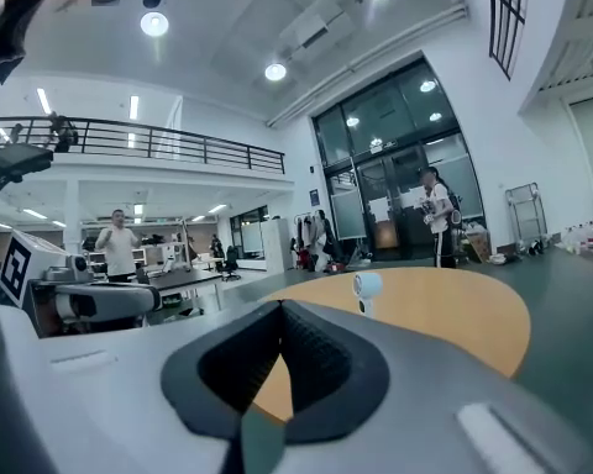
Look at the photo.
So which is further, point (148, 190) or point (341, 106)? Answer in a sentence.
Point (341, 106) is more distant.
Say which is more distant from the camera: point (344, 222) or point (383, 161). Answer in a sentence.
Point (344, 222) sits farther back.
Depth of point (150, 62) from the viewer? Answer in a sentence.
The camera is 1.8 metres from point (150, 62).
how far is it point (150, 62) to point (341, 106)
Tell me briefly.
Looks like 3.7 metres.
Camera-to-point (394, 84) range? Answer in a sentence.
Point (394, 84) sits about 2.5 metres away.
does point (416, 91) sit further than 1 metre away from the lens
Yes.
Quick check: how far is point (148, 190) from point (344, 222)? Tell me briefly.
Roughly 3.6 metres in a straight line.
